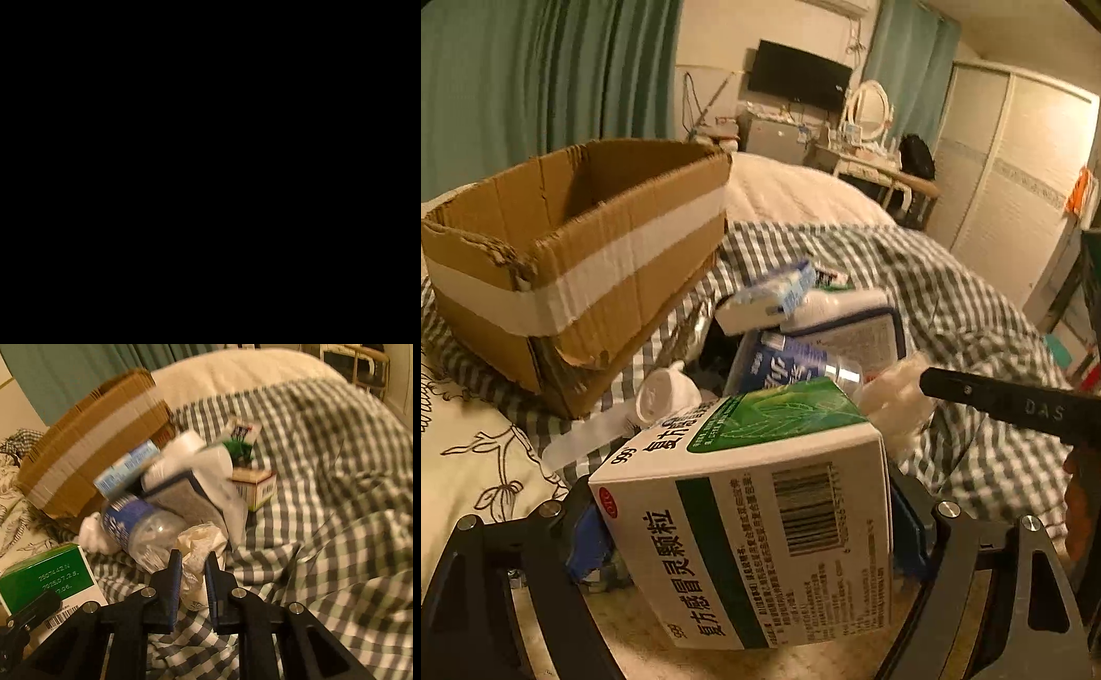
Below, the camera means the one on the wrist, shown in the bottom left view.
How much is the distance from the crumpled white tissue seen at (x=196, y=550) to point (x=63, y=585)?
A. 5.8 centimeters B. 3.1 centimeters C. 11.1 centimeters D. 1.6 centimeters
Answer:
C. 11.1 centimeters
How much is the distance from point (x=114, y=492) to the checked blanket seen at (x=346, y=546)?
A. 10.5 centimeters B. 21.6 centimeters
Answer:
B. 21.6 centimeters
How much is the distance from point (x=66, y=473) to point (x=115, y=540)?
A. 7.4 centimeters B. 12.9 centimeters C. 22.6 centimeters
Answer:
B. 12.9 centimeters
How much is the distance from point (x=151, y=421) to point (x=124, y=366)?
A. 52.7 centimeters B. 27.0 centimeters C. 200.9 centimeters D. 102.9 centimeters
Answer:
C. 200.9 centimeters
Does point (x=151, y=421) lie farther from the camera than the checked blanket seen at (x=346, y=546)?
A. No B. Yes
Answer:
B. Yes
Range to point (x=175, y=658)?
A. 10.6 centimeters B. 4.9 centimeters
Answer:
A. 10.6 centimeters
